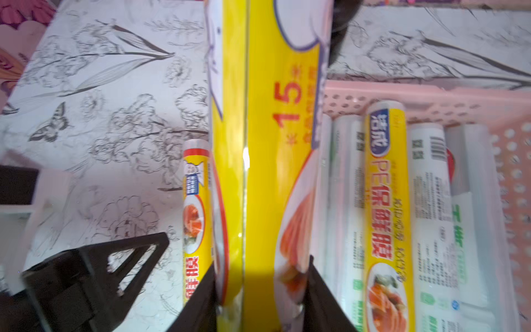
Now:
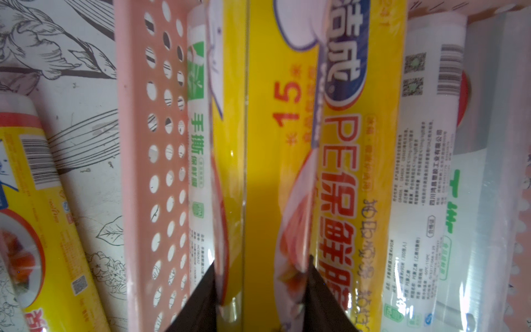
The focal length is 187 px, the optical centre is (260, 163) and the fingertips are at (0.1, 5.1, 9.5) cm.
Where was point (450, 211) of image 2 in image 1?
[458, 231]
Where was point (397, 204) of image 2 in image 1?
[419, 219]
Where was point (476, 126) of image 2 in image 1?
[462, 180]
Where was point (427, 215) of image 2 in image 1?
[439, 226]
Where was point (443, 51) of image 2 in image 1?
[431, 139]
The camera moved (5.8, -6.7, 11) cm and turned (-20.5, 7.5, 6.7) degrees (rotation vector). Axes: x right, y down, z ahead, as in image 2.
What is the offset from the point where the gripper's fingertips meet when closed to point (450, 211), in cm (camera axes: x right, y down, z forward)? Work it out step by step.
Match in image 1: (458, 231)
Lens distortion: small
Corrected for the turn = (458, 231) rotated by (20.5, -7.5, -6.7) degrees = (408, 139)
Disparity in y = 139 - 211 = -72 px
Pixels from centre = 139 - 163 = -24 px
Depth = (focal length · move down - pixels from centre · move ahead) / disparity = (187 · (-6.7) - (-24) · 11) / (-72) = (-1252.9 - (-264)) / (-72) = -988.9 / (-72) = 13.7 cm
Right of the camera = (x - centre x) · depth / focal length = (450 - 260) · 13.7 / 187 = 13.9 cm
Down from the camera = (y - centre y) · depth / focal length = (211 - 163) · 13.7 / 187 = 3.5 cm
Offset = (right, down, depth) - fingertips = (13.9, 3.5, 13.7) - (0.1, 5.1, 9.5) = (13.8, -1.6, 4.2) cm
Would the fingertips close on that exact spot? no
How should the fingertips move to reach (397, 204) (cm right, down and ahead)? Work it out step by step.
Match in image 1: (419, 219)
Lens distortion: small
Corrected for the turn = (419, 219) rotated by (20.5, -7.5, -6.7) degrees = (379, 133)
Disparity in y = 133 - 204 = -71 px
Pixels from centre = 133 - 163 = -30 px
Depth = (focal length · move down - pixels from centre · move ahead) / disparity = (187 · (-6.7) - (-30) · 11) / (-71) = (-1252.9 - (-330)) / (-71) = -922.9 / (-71) = 13.0 cm
Right of the camera ≈ 9.6 cm
Down from the camera ≈ 2.7 cm
Offset = (right, down, depth) - fingertips = (9.6, 2.7, 13.0) - (0.1, 5.1, 9.5) = (9.5, -2.4, 3.5) cm
Would the fingertips close on that exact spot? no
